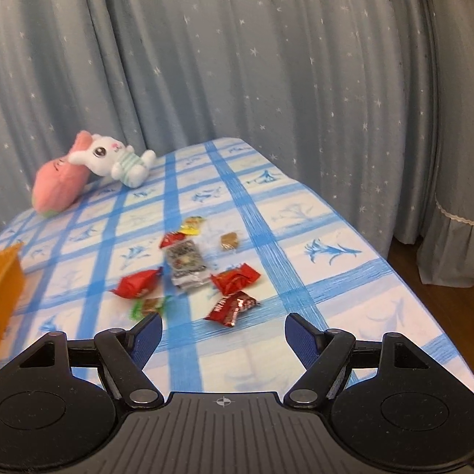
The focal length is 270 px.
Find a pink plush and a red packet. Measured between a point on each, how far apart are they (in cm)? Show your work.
Pink plush: at (60, 180), depth ≈ 56.0 cm
Red packet: at (135, 285), depth ≈ 29.1 cm
Gap in the image plane ≈ 36.4 cm
Depth gap = 56.0 - 29.1 = 26.9 cm
Total distance = √(gap in the image plane² + depth gap²) = √(36.4² + 26.9²) = 45.3 cm
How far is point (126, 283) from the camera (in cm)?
29.7
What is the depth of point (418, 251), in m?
1.182
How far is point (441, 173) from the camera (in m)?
0.866
